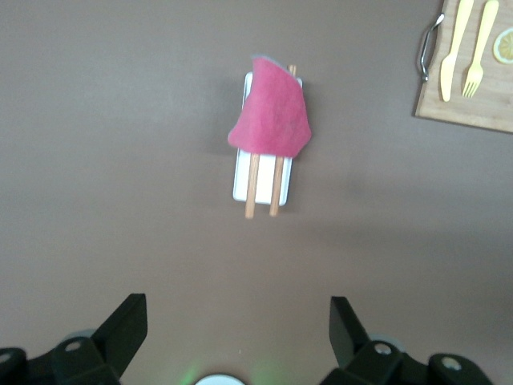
In the tool frame, the cloth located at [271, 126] is offset from the fingertips by 0.028 metres right, 0.140 metres up and 0.319 metres forward.
